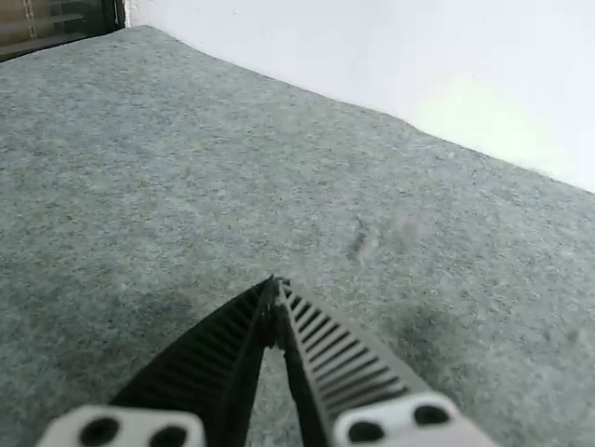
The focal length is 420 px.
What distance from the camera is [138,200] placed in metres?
0.287

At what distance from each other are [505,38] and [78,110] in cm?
36.9

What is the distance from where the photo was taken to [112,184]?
295 mm

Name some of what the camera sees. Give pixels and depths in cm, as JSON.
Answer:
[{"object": "white wall", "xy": [419, 55], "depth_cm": 39.8}]

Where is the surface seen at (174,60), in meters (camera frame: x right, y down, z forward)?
(-0.136, -0.181, 0.466)

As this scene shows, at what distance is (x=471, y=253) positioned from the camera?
0.300 metres

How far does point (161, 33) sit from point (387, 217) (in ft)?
1.256

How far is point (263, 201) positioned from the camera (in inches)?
12.14

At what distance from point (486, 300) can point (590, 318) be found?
7.0 cm

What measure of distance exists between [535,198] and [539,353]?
172 mm

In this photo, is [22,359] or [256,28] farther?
[256,28]

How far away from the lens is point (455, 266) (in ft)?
0.943

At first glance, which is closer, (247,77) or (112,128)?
(112,128)

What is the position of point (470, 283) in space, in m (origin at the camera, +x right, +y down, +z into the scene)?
(0.114, 0.039, 0.277)

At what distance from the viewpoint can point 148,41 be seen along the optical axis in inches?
19.42

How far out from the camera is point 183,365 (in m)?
0.092

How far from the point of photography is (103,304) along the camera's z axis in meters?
0.223

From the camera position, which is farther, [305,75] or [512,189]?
[305,75]
